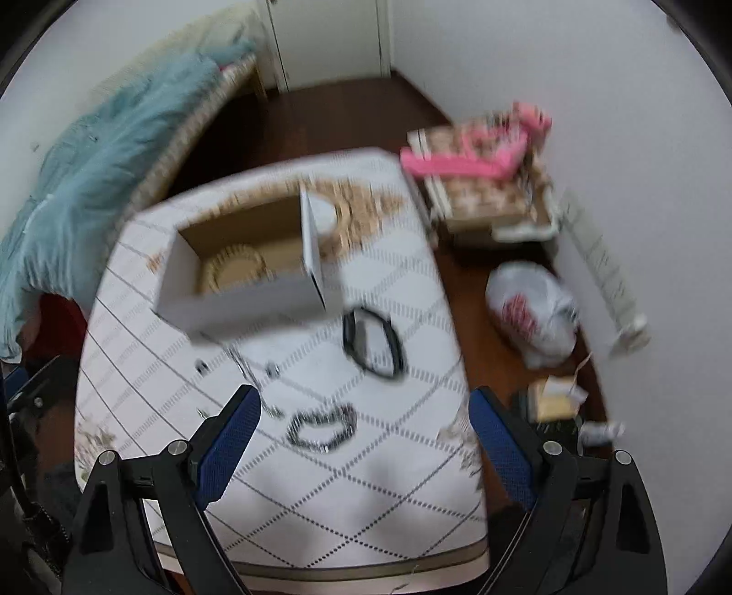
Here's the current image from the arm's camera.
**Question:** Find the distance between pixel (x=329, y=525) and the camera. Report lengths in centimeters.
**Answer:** approx. 20.2 centimeters

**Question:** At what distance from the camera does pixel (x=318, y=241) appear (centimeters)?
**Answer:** approx. 34.4 centimeters

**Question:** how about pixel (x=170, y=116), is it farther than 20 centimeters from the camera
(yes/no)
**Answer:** yes

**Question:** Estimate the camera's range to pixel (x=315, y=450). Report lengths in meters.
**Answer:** approx. 0.236 meters

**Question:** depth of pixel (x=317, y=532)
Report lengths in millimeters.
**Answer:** approx. 199 millimeters

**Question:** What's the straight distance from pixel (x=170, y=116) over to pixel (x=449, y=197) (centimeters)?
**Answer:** approx. 89.8 centimeters

